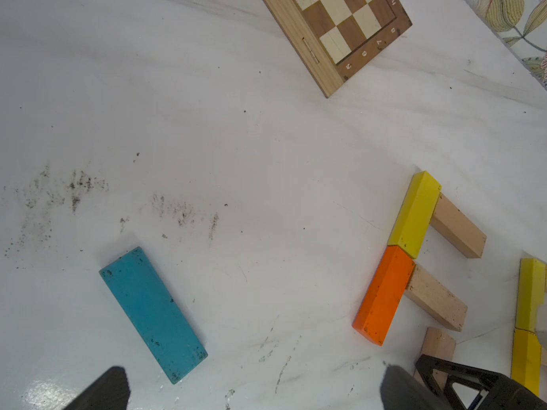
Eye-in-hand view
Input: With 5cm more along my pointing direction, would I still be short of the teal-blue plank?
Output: Yes.
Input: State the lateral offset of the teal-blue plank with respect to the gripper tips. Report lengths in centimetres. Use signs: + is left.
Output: +7.1
